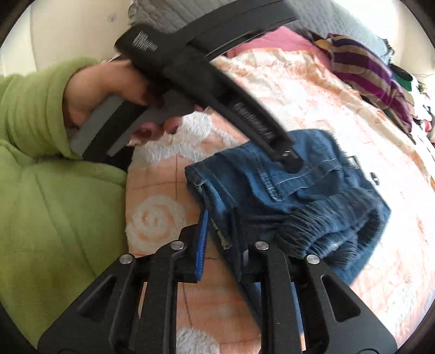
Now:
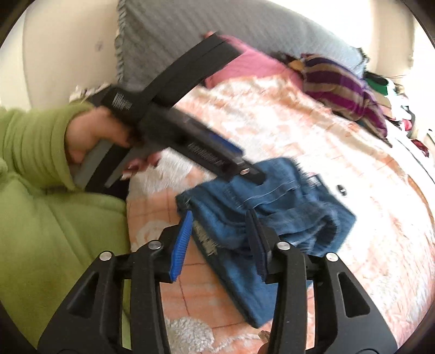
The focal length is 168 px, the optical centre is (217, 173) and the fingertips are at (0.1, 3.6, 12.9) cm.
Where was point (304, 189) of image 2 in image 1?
[345, 171]
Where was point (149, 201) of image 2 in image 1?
[153, 170]
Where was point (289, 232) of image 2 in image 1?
[332, 230]
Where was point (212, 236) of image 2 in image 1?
[230, 224]
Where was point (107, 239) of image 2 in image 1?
[99, 216]
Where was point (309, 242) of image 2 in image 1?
[353, 241]
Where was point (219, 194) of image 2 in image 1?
[245, 167]
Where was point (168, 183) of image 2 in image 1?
[179, 149]
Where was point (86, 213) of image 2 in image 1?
[79, 184]
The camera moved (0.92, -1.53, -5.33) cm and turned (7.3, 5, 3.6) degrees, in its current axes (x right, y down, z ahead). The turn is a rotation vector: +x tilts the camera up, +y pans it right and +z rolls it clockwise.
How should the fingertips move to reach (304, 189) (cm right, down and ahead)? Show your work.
In image 1: (345, 171)
Lens distortion: too large to triangulate
Estimated depth: about 23.0 cm
Right of the camera: about 13.3 cm
Down from the camera: about 2.4 cm
From the fingertips = (right, down, depth) - fingertips = (13.3, 2.4, 23.0) - (0.1, 3.6, 12.9) = (13.2, -1.2, 10.1) cm
Between the fingers? no
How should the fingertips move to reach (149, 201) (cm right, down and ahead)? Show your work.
In image 1: (153, 170)
Lens distortion: too large to triangulate
Estimated depth: about 24.0 cm
Right of the camera: about -10.3 cm
Down from the camera: about 4.1 cm
From the fingertips = (right, down, depth) - fingertips = (-10.3, 4.1, 24.0) - (0.1, 3.6, 12.9) = (-10.4, 0.5, 11.1) cm
Between the fingers? no
